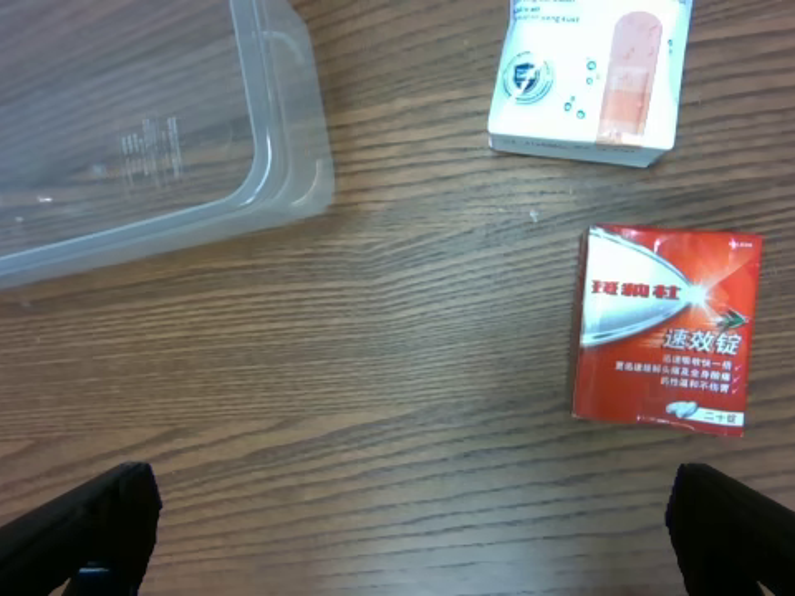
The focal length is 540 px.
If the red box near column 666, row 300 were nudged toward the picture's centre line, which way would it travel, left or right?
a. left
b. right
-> a
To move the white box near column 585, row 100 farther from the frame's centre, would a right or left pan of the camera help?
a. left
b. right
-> a
